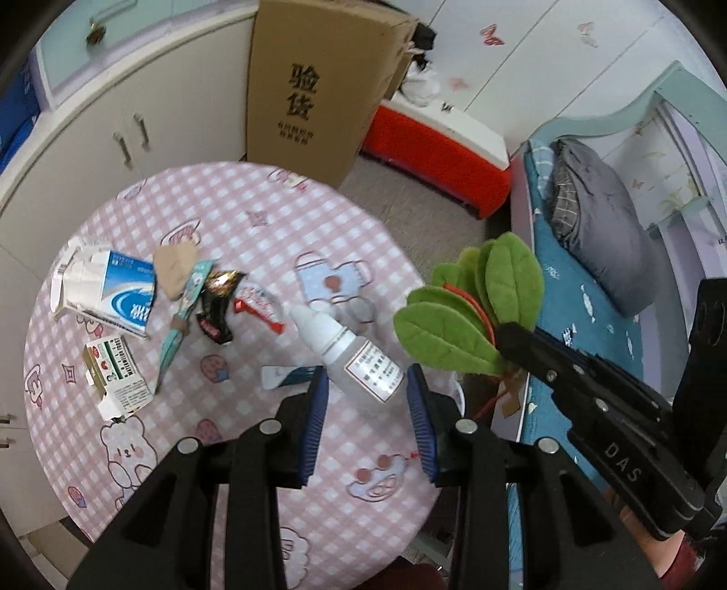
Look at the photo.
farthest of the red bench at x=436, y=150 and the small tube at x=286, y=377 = red bench
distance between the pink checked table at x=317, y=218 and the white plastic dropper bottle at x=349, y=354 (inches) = 9.8
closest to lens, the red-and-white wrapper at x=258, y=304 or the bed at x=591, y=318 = red-and-white wrapper
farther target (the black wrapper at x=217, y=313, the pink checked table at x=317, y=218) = pink checked table
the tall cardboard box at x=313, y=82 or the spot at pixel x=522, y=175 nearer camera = tall cardboard box at x=313, y=82
